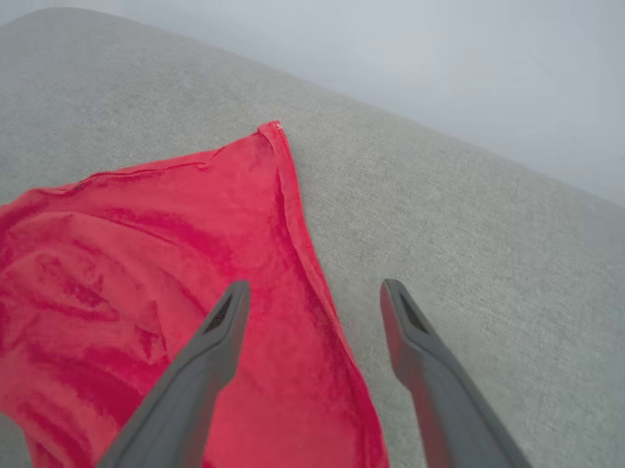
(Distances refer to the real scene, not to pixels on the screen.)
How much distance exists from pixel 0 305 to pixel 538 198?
0.47 m

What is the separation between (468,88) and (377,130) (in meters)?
0.18

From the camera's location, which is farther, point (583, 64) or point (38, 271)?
point (583, 64)

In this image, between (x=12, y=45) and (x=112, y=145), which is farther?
(x=12, y=45)

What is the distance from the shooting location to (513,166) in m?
0.34

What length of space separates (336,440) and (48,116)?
1.413 ft

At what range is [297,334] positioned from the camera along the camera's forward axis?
0.23 meters

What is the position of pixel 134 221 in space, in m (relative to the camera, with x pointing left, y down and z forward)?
(0.152, -0.010, 0.270)

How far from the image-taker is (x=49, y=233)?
0.25 metres

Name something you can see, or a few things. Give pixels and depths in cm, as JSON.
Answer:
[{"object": "red hem", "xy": [307, 260], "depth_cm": 24.9}]

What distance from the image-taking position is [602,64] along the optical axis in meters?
0.34

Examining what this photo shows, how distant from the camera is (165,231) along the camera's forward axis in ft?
0.87

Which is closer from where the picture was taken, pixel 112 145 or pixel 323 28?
pixel 112 145

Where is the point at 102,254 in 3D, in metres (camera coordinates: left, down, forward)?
(0.161, 0.016, 0.241)

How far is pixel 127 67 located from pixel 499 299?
478 millimetres

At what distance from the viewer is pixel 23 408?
0.19m

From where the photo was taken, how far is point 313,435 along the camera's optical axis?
0.20 metres

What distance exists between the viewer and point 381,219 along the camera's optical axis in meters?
0.29
